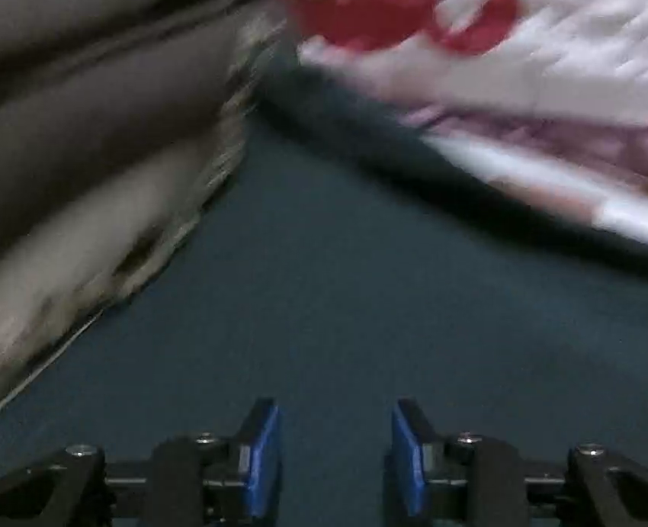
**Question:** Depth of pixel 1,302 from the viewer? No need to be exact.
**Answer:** 17 centimetres

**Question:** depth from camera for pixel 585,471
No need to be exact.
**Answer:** 8 centimetres

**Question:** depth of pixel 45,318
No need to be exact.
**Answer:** 20 centimetres

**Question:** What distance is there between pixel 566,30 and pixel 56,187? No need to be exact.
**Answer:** 32 centimetres

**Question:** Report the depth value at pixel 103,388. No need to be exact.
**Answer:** 20 centimetres

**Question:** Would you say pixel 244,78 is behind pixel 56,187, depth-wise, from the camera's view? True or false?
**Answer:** True

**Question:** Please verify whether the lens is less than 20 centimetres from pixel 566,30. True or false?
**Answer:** False

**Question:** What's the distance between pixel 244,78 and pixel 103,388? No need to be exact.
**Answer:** 17 centimetres

